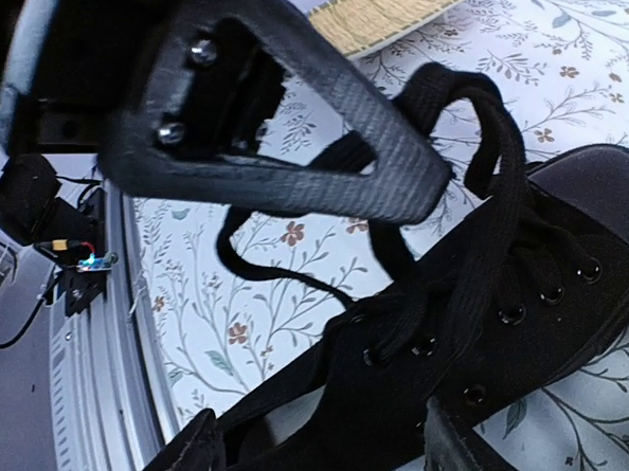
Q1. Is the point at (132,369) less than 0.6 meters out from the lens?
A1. Yep

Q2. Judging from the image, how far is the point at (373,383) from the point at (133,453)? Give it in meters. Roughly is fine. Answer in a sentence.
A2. It's about 0.21 meters.

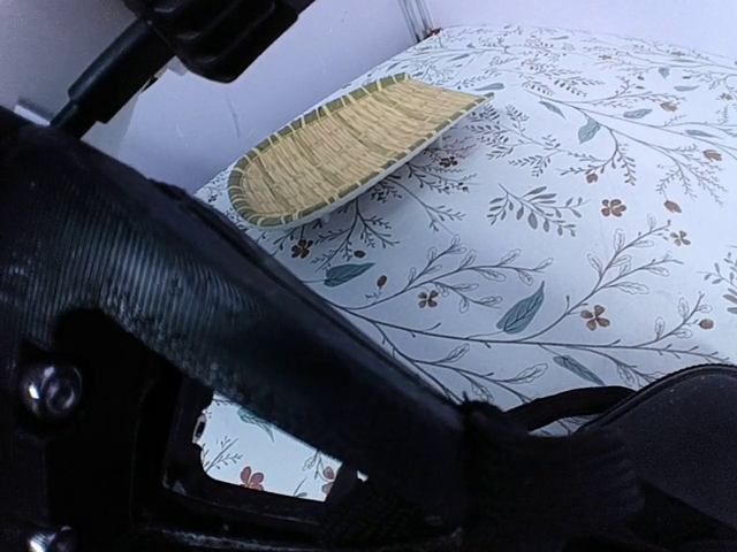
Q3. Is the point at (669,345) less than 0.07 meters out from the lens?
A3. Nope

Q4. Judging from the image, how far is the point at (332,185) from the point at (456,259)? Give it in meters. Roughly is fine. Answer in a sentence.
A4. It's about 0.13 meters.

